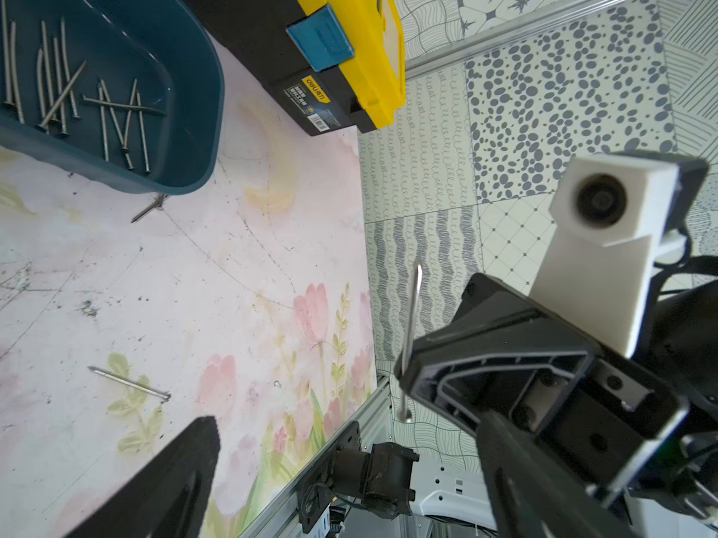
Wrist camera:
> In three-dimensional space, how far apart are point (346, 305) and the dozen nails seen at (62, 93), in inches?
approx. 19.6 inches
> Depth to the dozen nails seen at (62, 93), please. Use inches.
approx. 8.5 inches
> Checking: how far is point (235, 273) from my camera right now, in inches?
approx. 14.6 inches
